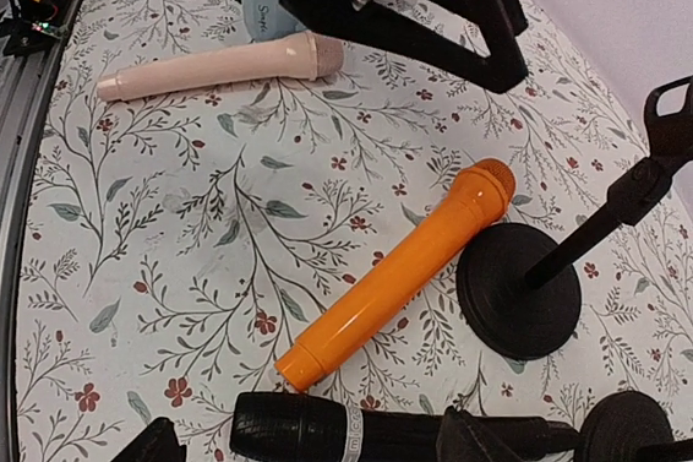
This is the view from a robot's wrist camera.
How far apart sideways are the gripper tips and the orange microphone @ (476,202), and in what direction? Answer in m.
From here, 0.125m right.
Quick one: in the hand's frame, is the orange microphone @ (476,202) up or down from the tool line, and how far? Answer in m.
It's 0.022m down in the gripper's frame.
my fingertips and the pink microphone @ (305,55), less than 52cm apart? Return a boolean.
True
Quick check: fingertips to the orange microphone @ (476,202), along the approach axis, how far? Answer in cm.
About 20.5cm, forward only.
